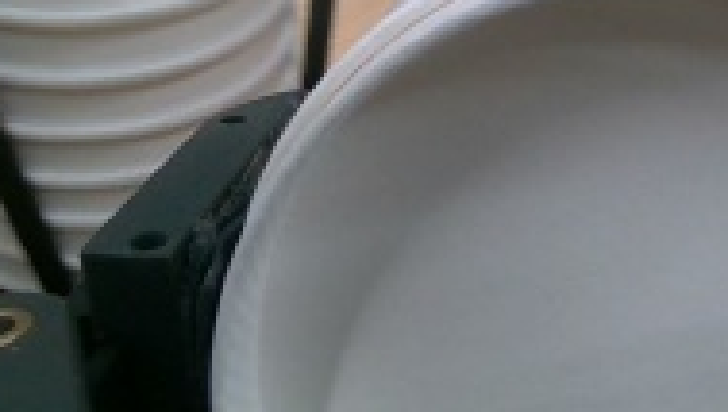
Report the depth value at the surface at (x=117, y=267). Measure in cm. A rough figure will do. Around 8cm
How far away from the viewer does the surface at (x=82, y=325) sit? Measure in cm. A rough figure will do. Around 8cm
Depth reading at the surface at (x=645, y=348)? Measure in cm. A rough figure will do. Around 8cm
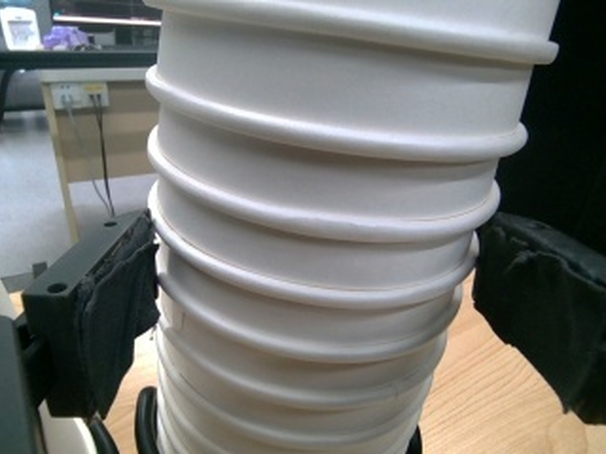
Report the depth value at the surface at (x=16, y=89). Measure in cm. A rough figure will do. Around 267cm
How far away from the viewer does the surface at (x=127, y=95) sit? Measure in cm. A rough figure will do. Around 140cm
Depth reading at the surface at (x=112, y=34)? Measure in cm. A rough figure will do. Around 164cm
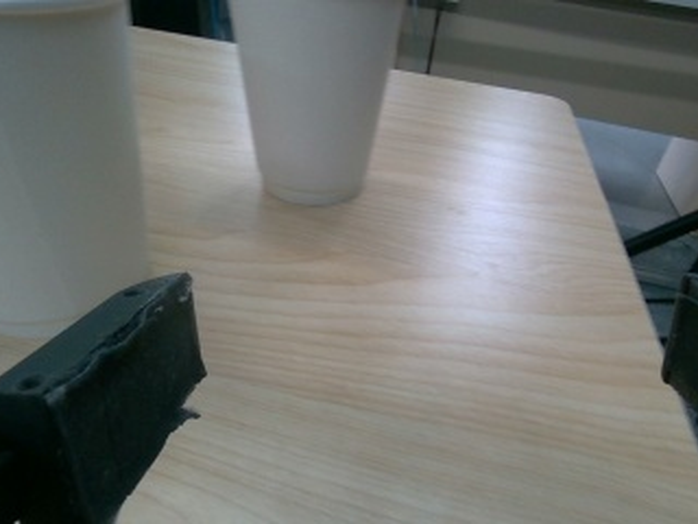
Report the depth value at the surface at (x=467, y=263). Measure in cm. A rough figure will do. Around 23cm
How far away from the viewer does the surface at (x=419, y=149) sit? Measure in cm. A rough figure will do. Around 34cm
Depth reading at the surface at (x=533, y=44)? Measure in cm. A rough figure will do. Around 143cm
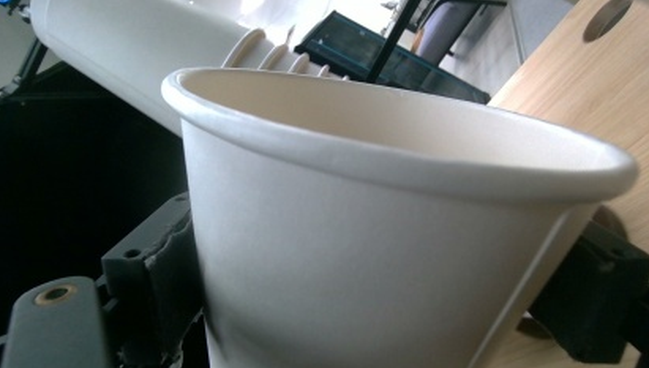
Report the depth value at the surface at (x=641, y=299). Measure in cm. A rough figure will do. Around 6cm
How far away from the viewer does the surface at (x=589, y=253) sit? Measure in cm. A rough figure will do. Around 6cm
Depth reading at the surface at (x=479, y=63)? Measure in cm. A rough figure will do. Around 277cm
